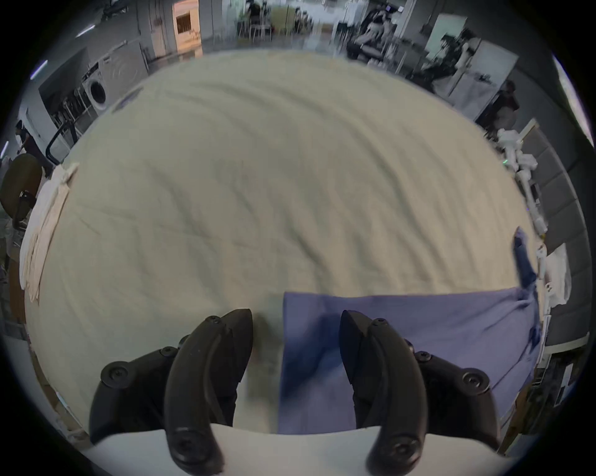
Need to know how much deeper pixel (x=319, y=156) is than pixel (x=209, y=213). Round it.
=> 3 cm.
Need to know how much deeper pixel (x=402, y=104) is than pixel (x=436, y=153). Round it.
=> 5 cm.
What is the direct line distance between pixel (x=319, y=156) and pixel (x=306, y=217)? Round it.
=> 7 cm.
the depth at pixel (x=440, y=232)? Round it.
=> 14 cm.
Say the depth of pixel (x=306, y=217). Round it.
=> 13 cm.
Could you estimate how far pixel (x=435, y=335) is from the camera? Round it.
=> 13 cm.
